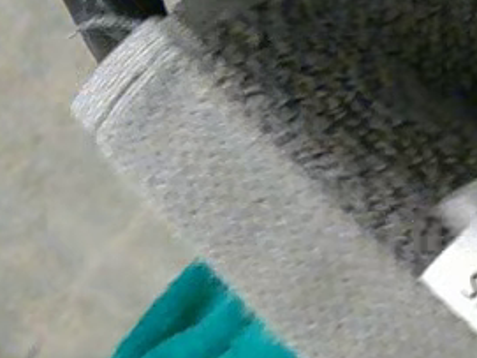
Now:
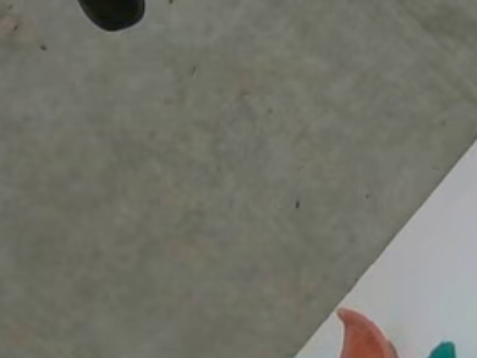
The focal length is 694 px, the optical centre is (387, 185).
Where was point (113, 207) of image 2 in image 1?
[46, 81]
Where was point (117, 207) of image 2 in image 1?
[50, 80]
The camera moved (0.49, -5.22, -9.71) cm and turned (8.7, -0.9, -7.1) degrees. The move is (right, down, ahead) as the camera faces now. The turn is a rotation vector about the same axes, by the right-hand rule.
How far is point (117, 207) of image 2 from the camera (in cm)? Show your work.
Same point in image 1: (50, 80)
Lens distortion: small
Corrected for the turn = (50, 80) rotated by (-8.7, 0.9, 7.1) degrees = (77, 147)
Shift in y = 147 − 207 = -60 px
Pixels from centre = 147 − 185 = -38 px
Depth = (focal length × move down − pixels from centre × move ahead) / shift = (694 × (-5.22) − (-38) × (-9.71)) / (-60) = (-3622.68 − 368.98) / (-60) = -3991.66 / (-60) = 66.5 cm
